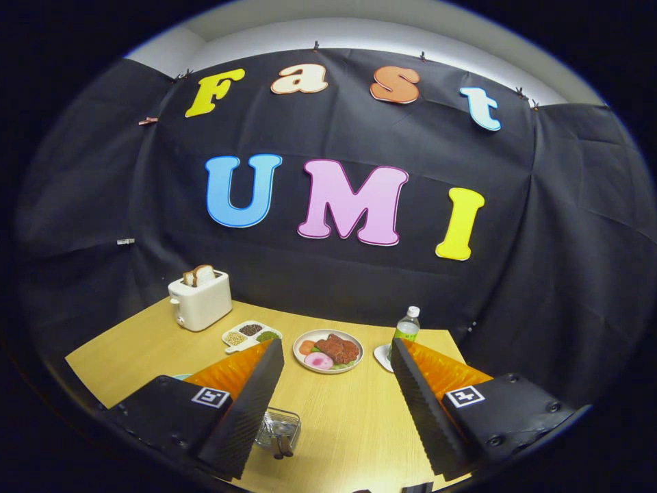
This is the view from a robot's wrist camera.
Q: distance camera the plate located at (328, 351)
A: about 0.537 metres
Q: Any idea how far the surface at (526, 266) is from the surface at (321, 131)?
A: about 0.982 metres
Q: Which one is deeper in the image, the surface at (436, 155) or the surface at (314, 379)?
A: the surface at (436, 155)
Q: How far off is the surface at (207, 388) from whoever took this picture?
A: about 0.068 metres
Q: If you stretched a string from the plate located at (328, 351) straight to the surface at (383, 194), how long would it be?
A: about 0.576 metres
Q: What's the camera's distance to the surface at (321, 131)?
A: about 0.658 metres
